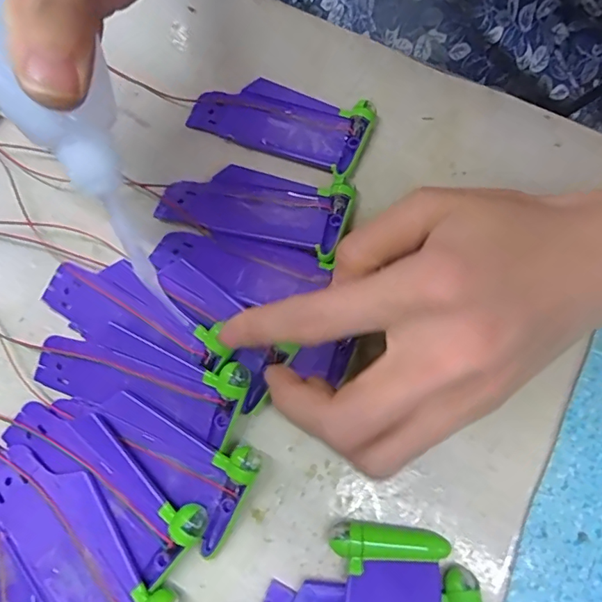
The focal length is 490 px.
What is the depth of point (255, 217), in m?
0.228
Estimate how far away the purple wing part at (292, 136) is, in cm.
24.7
